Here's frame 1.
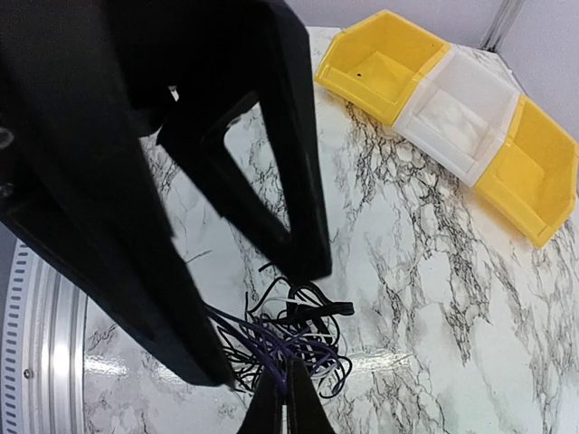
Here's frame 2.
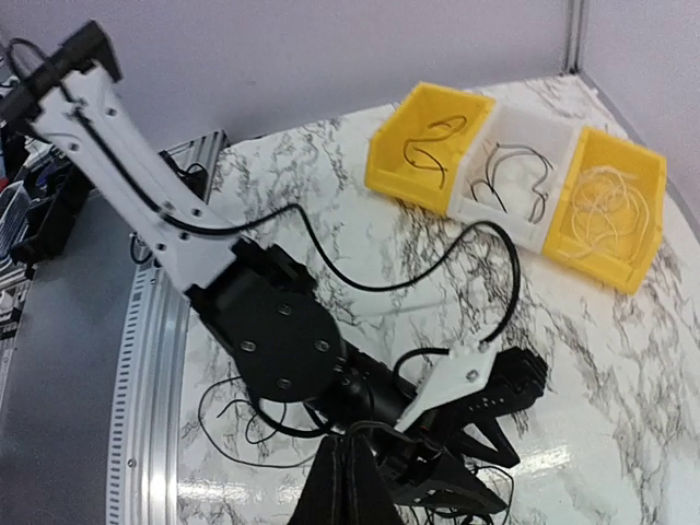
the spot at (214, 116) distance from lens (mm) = 686
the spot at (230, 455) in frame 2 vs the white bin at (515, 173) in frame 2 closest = spot at (230, 455) in frame 2
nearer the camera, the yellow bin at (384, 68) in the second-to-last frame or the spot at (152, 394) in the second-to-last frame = spot at (152, 394) in the second-to-last frame
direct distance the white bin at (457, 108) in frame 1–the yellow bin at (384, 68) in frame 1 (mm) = 129
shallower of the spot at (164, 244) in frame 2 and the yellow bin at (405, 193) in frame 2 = spot at (164, 244) in frame 2
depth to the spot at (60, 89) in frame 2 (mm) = 181
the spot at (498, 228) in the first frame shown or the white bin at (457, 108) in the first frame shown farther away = white bin at (457, 108) in the first frame shown
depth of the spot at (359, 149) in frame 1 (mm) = 363
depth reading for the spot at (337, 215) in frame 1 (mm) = 323
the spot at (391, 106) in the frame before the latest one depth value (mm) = 340
